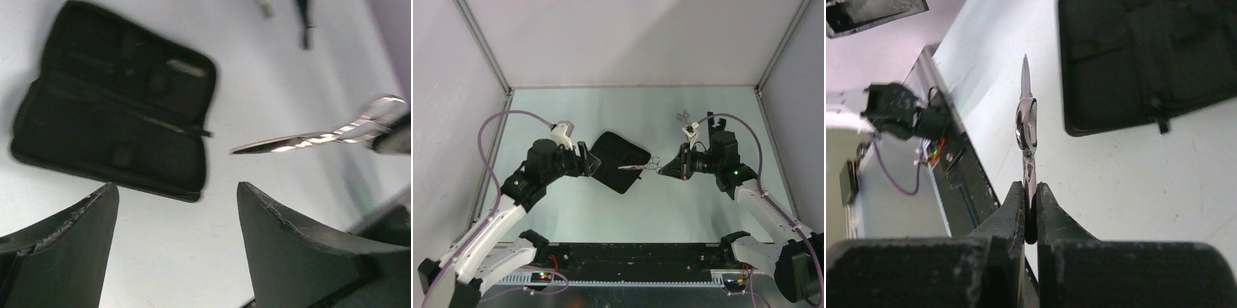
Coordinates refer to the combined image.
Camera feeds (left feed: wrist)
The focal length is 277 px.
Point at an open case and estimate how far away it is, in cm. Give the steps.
Position in the image: (111, 122)
Opposite edges: (37, 78), (205, 118)
Apparent size = sqrt((205 - 37)**2 + (118 - 78)**2) = 173 px
True size ~ 21.2 cm
Depth = focal length * true size / apparent size = 277 * 21.2 / 173 = 33.9 cm
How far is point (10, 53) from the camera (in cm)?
30.7
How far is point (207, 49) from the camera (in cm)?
42.1
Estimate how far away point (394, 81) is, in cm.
62.4
